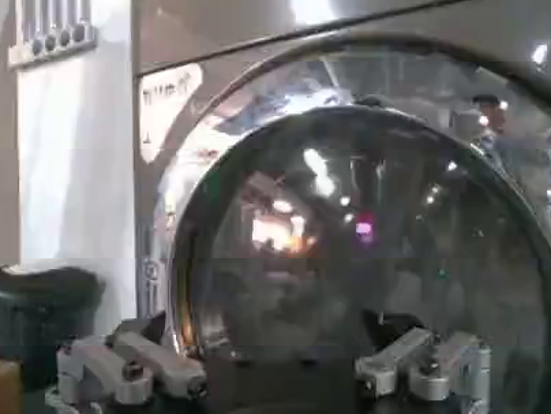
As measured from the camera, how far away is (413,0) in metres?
0.476

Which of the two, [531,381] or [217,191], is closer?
[531,381]

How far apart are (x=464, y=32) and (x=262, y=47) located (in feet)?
0.743

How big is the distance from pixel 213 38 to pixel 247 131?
138 millimetres

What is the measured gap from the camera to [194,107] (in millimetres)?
601

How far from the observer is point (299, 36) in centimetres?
53.5

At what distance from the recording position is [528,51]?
1.413ft

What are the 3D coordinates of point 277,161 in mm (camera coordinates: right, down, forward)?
(1, -56, 566)

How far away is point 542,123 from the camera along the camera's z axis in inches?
16.54

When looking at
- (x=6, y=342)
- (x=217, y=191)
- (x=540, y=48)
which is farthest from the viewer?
(x=6, y=342)

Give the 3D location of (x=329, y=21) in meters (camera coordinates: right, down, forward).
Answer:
(0.060, -0.209, 0.517)

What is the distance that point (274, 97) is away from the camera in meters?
0.544

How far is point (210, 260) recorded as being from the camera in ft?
2.020

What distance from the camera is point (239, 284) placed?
1.965 feet

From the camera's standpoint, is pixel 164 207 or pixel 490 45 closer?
pixel 490 45

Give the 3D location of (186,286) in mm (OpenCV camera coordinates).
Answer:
(-122, 107, 606)

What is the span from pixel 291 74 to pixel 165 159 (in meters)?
0.212

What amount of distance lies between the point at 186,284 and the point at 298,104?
27.9cm

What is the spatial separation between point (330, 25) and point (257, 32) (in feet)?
0.307

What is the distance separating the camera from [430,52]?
471mm

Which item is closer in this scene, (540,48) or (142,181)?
(540,48)

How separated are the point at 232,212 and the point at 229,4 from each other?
0.265 m

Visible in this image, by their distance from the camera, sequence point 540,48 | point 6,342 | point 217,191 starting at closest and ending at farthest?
point 540,48
point 217,191
point 6,342
